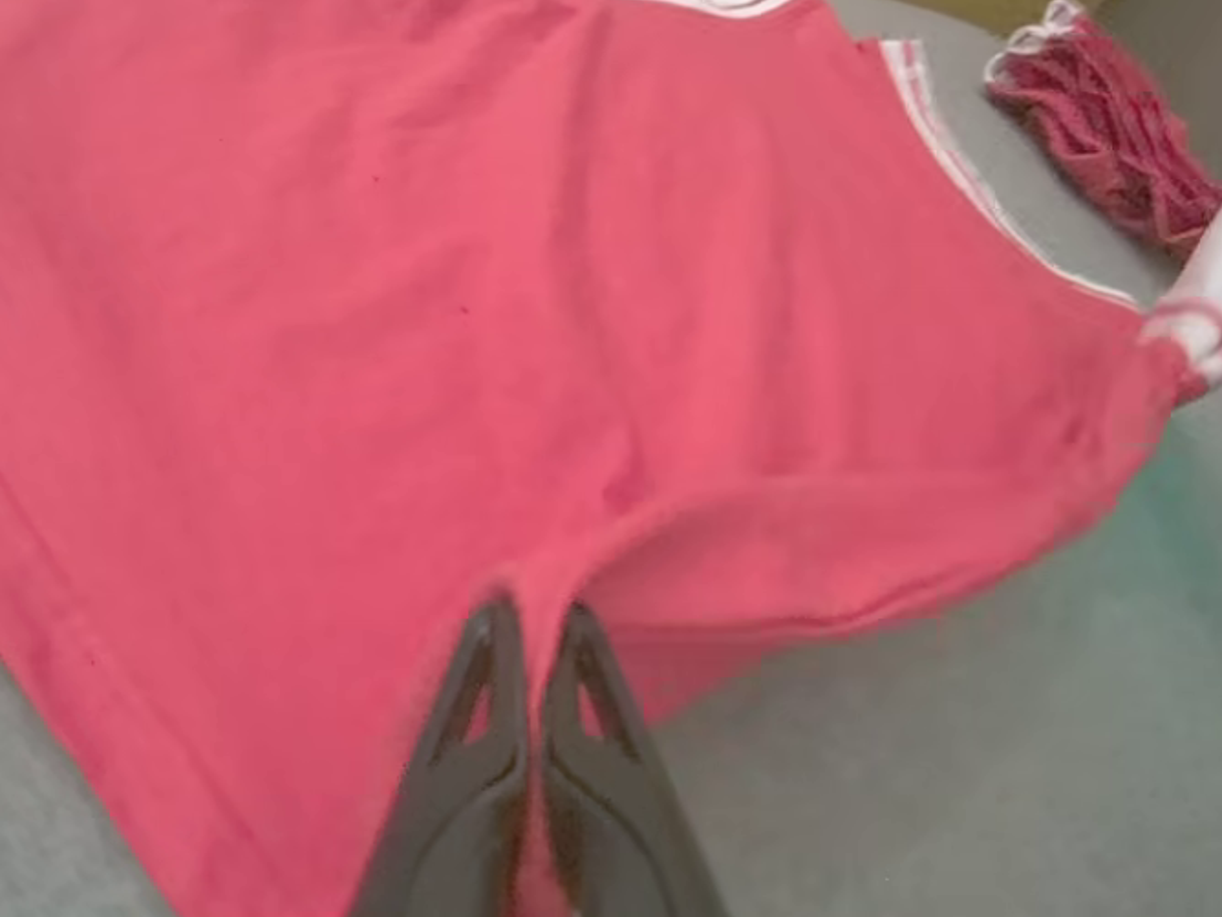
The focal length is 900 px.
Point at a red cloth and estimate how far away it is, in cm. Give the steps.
Position in the image: (1076, 88)
Edges: (1066, 178), (1159, 92)
Apparent size = √((1159 - 1066)² + (178 - 92)²) = 127 px
Physical size ≈ 5.9 cm
Distance from the camera = focal length · physical size / apparent size = 900 · 5.9 / 127 = 41.8 cm
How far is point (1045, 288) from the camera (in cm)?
35.8
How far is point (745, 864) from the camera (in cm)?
19.0
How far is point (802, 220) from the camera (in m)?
0.302
